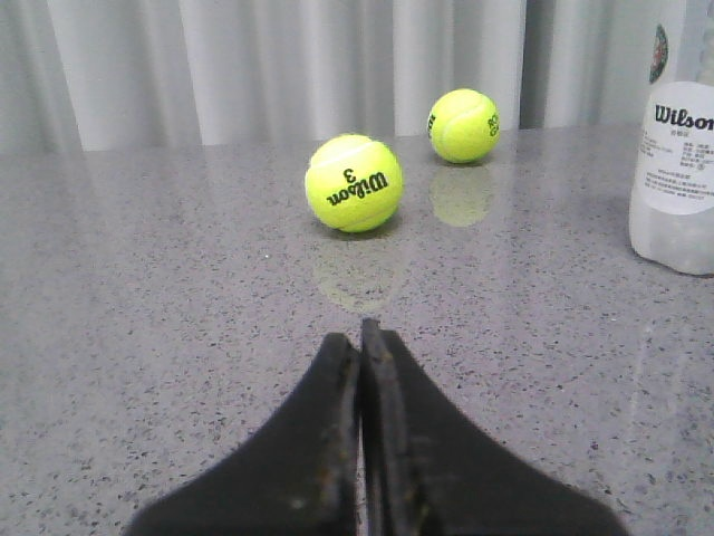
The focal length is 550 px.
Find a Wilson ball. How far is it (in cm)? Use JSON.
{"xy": [354, 182], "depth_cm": 35.2}
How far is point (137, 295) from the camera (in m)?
0.320
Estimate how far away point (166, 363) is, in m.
0.257
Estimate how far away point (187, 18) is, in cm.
57.4
